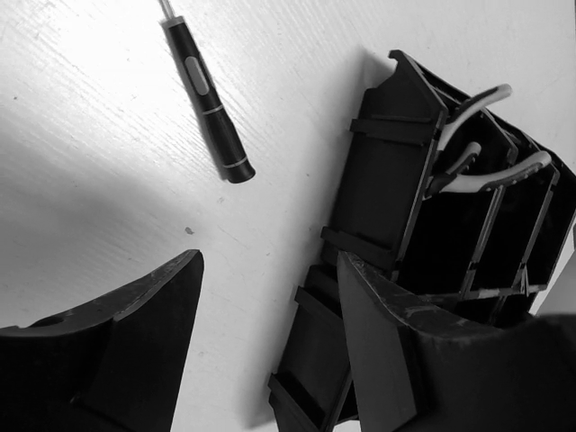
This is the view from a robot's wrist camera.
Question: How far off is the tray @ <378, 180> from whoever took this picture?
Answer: 25.8 centimetres.

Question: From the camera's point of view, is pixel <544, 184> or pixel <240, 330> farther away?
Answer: Pixel <544, 184>.

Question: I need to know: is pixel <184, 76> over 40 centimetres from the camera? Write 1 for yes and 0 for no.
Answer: 0

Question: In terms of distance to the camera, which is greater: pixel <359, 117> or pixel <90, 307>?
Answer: Pixel <359, 117>.

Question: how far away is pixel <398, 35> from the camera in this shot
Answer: 28.2 centimetres.

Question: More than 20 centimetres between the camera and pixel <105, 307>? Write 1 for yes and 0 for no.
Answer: 0

